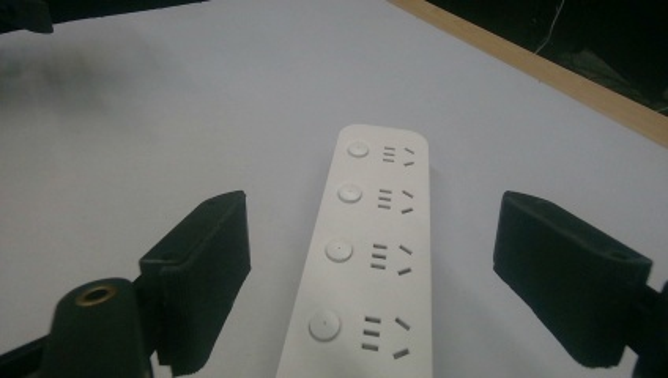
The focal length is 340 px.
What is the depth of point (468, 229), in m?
0.244
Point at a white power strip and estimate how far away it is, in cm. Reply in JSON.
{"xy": [358, 336], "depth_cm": 15.7}
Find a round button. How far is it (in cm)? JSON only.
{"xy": [325, 323], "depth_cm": 16.0}
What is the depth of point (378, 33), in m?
0.461
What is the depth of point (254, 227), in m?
0.236
